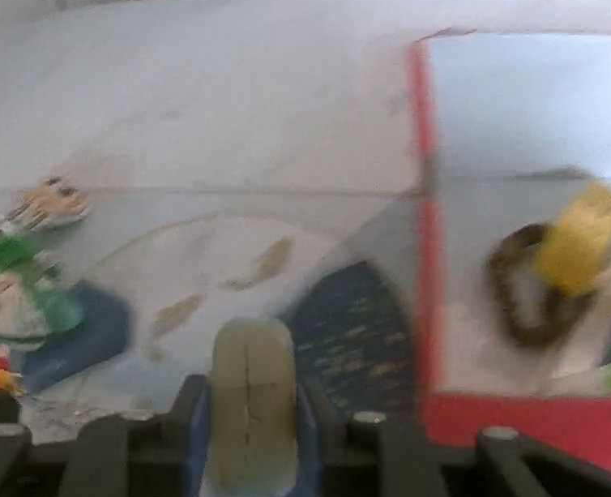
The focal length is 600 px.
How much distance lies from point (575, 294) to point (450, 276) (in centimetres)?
7.7

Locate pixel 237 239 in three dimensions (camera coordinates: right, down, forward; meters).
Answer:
(-0.045, -0.006, 0.399)

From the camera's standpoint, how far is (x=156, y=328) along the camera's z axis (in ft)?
1.192

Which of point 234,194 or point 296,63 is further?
point 296,63

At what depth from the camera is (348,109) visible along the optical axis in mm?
465

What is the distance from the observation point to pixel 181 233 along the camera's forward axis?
41.0 cm

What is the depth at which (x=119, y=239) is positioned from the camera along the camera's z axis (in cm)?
41.6

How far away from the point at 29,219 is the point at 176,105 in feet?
0.551

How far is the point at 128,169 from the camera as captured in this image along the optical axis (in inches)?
18.23

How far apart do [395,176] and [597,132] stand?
14.3 cm

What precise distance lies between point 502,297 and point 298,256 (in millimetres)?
130

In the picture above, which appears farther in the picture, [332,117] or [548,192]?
[332,117]

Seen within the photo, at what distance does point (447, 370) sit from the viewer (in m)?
0.314

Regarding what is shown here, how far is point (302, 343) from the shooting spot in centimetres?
34.1

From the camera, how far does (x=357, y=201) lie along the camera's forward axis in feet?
1.324

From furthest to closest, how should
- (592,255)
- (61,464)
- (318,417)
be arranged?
(592,255), (318,417), (61,464)

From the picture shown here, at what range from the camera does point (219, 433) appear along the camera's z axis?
0.433ft

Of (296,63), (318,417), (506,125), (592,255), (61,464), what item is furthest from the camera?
(296,63)

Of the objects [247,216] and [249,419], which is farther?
[247,216]

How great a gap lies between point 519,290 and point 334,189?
0.481 ft

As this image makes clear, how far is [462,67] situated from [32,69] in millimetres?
490

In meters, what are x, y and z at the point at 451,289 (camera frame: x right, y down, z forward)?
(0.086, 0.024, 0.346)

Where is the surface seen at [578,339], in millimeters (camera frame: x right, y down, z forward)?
(144, 47, 293)
